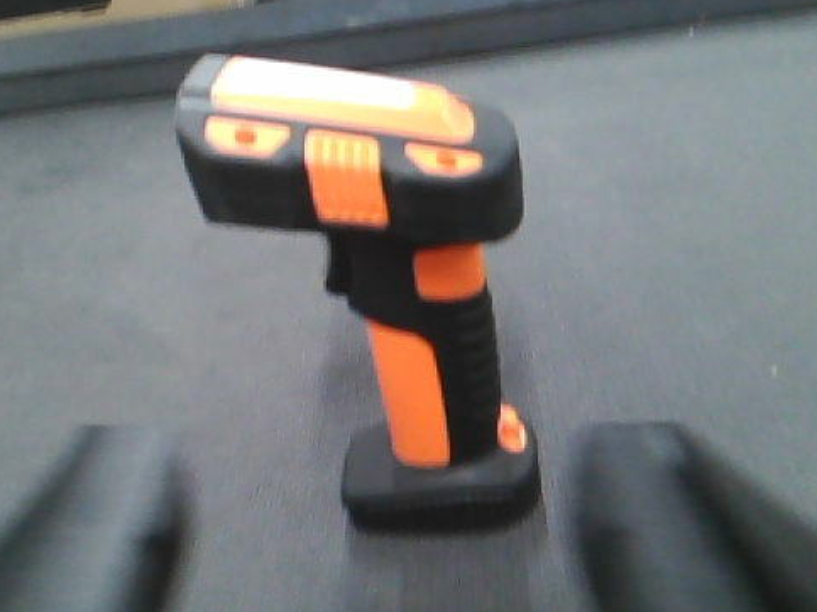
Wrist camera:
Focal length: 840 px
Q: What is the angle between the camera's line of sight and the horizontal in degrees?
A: 35°
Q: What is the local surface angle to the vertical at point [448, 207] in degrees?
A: 7°
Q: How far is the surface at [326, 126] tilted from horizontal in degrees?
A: 27°
